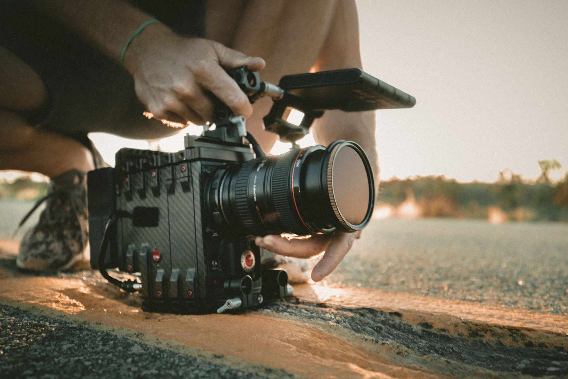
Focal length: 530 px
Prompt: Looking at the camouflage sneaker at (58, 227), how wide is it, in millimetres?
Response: 104

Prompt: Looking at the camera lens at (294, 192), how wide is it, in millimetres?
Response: 82

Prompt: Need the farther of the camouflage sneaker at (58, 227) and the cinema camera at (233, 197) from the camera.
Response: camouflage sneaker

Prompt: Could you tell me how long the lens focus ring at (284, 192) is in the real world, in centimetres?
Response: 7.1

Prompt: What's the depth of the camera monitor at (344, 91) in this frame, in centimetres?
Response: 60.4

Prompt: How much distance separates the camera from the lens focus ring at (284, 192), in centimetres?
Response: 50.9

